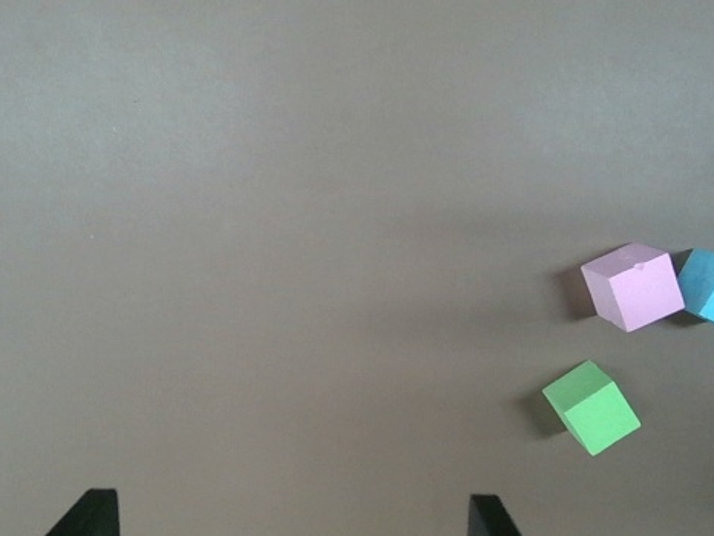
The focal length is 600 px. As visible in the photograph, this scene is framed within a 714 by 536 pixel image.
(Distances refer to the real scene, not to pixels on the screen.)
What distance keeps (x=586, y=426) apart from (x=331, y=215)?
1.083ft

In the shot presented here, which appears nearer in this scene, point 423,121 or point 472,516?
point 472,516

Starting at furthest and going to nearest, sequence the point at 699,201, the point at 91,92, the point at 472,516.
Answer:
the point at 699,201
the point at 91,92
the point at 472,516

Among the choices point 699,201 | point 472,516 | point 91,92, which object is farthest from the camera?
point 699,201

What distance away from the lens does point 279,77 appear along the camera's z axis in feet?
1.876

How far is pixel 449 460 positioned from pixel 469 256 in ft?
0.758

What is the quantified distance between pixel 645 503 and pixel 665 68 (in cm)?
48.0

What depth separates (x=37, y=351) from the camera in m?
0.599

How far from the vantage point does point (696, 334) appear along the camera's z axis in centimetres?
65.6

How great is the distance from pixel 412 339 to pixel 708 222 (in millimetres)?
330

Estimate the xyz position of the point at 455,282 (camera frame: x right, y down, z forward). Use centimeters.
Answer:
(10.2, 1.6, 62.2)

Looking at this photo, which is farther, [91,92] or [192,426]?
[192,426]

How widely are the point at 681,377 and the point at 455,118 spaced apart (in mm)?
382

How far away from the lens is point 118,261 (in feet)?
1.936

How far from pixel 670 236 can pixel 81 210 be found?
0.601m

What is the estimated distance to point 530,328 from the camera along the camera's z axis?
638 mm

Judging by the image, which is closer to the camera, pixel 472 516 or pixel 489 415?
pixel 472 516

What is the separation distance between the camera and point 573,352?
648 mm

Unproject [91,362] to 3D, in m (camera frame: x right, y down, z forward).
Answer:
(-0.279, 0.099, 0.606)

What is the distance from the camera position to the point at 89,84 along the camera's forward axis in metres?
0.558

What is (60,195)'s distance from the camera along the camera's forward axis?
0.574m

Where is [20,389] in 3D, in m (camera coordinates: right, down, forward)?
(-0.356, 0.129, 0.605)

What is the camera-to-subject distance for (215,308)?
1.991 feet
